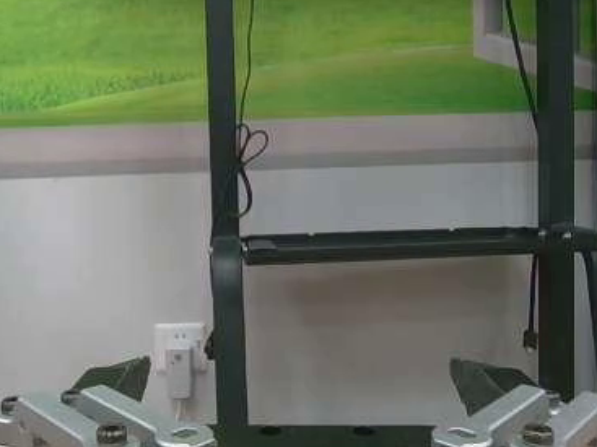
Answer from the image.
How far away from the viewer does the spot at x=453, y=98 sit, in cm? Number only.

109

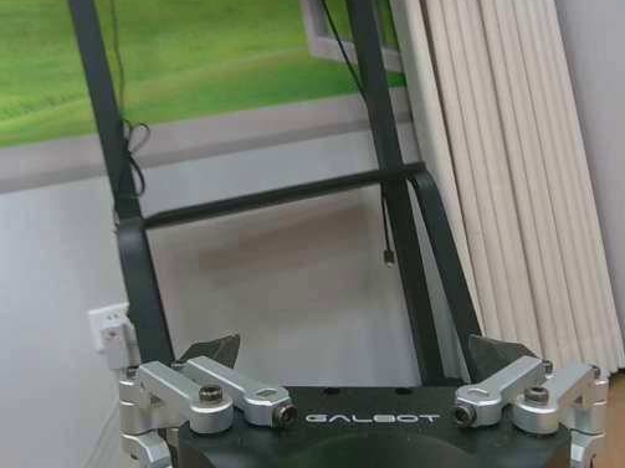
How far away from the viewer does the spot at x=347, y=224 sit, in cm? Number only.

109

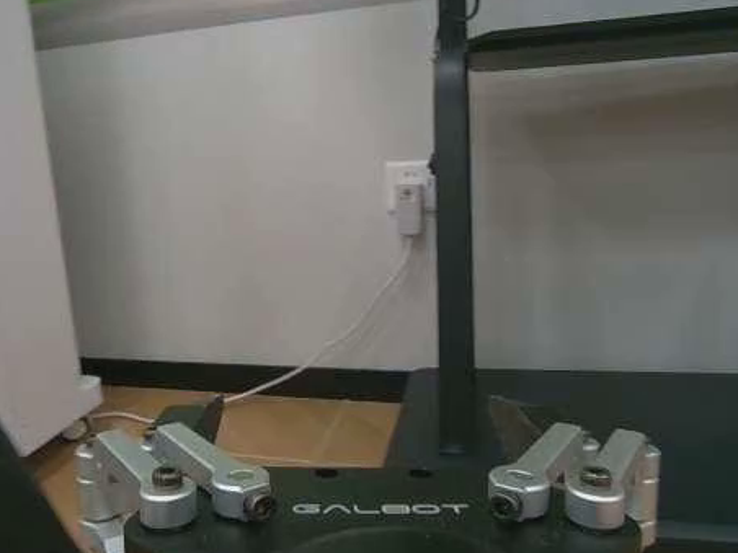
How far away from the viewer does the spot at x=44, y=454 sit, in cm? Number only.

102

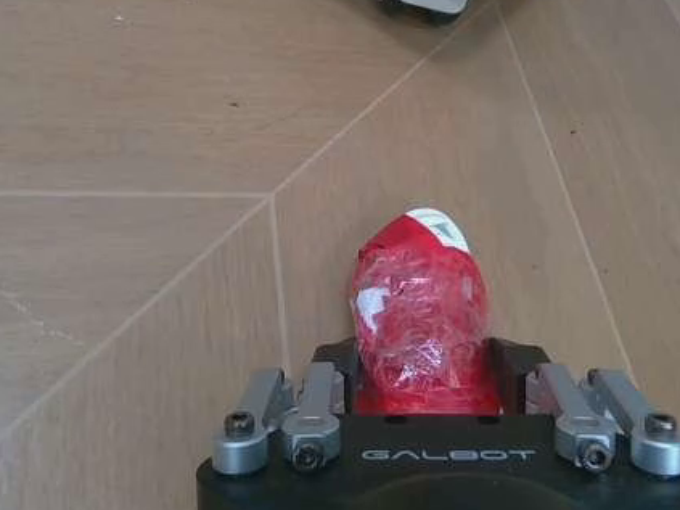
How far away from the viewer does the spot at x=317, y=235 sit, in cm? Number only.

24

